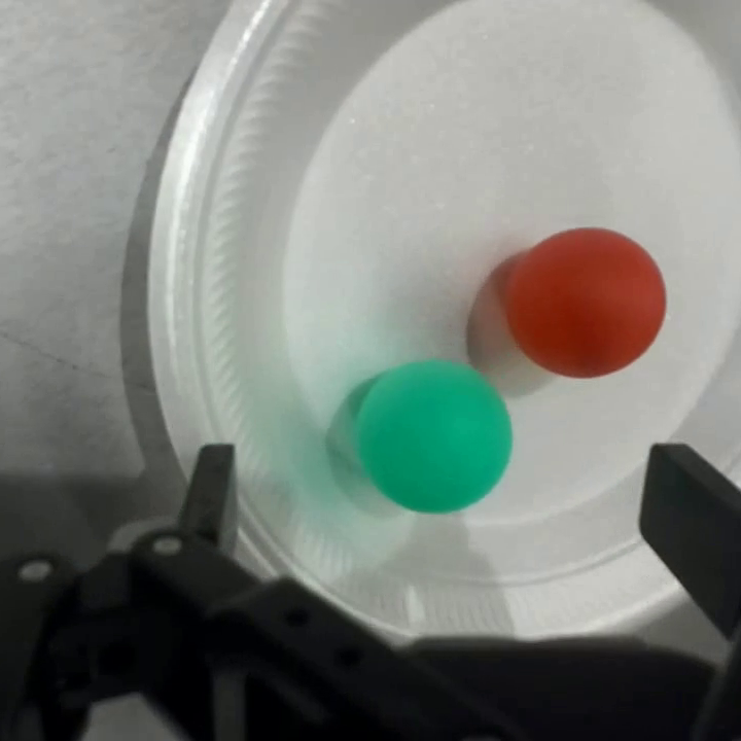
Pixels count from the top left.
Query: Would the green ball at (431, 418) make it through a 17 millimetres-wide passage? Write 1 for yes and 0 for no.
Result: 0
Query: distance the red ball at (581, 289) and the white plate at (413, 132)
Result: Roughly 59 millimetres in a straight line.
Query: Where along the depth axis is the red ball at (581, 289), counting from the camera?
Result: About 184 millimetres from the camera.
